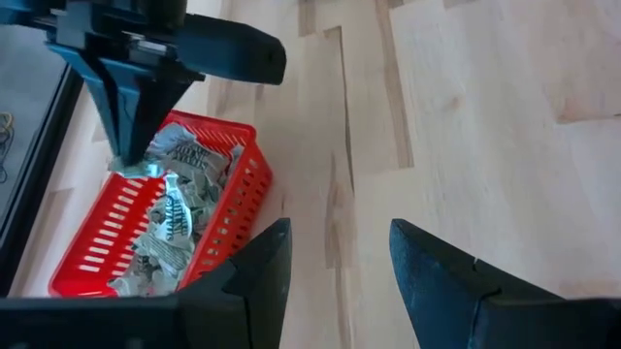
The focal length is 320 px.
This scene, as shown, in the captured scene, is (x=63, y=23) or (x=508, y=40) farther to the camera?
(x=508, y=40)

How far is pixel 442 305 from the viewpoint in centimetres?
7.1

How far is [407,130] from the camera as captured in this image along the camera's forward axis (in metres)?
0.226

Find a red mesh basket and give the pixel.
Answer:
(242,194)

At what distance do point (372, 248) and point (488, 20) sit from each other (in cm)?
19.3

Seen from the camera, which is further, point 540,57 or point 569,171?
point 540,57

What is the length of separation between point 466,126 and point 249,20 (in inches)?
10.01

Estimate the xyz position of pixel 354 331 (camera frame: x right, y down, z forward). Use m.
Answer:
(0.025, 0.093, 0.189)

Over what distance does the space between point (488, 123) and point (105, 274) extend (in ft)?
0.977

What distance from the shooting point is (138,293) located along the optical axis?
8.24 inches

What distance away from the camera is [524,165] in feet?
0.623

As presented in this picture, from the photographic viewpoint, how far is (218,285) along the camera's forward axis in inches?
2.43

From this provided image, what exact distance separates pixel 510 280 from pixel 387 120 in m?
0.183

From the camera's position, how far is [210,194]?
0.224m

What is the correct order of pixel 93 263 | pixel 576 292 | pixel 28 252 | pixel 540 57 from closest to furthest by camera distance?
pixel 576 292 < pixel 540 57 < pixel 93 263 < pixel 28 252

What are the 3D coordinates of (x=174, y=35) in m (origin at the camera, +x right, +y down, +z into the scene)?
(-0.074, -0.075, 0.166)

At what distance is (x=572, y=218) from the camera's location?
0.561 ft

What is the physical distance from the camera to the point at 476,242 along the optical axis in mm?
183
